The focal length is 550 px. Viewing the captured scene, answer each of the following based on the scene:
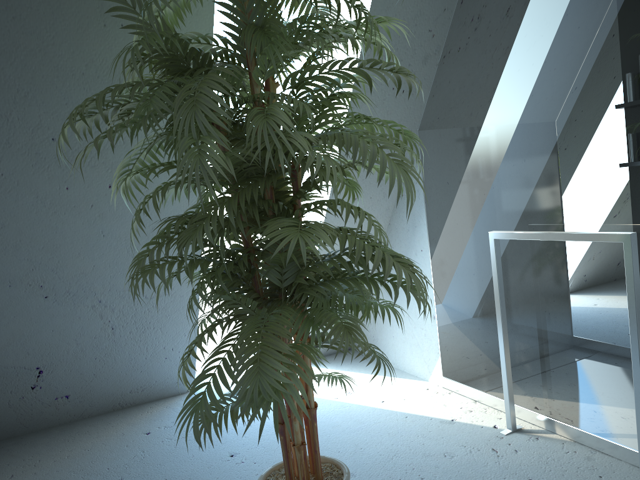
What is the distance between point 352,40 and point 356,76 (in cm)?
25

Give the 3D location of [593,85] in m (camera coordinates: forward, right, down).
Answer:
(1.93, 0.95, -0.54)

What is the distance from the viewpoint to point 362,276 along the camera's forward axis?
140 centimetres

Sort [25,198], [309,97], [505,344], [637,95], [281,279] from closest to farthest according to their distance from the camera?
[281,279]
[309,97]
[637,95]
[25,198]
[505,344]

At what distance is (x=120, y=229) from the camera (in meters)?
2.45

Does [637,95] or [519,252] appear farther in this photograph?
[519,252]

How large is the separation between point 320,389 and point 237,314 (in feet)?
5.45

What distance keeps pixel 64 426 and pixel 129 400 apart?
1.18 feet

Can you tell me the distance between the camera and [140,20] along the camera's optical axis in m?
1.46

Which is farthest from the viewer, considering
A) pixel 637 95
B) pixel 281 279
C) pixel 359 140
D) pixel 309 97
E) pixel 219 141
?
pixel 637 95

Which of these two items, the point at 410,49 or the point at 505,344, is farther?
the point at 410,49

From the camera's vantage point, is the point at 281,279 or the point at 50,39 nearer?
the point at 281,279

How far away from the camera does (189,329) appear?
9.99 ft

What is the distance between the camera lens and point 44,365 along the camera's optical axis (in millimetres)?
2752

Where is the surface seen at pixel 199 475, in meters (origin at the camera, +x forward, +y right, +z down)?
(2.31, -0.50, 0.98)

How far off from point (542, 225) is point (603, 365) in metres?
0.57

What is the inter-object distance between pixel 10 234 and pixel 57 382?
0.99 m

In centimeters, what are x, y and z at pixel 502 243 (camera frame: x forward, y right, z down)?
(243, 80, 2)

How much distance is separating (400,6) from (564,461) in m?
1.93

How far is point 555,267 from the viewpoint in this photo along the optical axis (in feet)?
7.17

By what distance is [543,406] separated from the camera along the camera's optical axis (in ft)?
7.69

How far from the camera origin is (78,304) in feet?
8.56

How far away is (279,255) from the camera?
142 centimetres
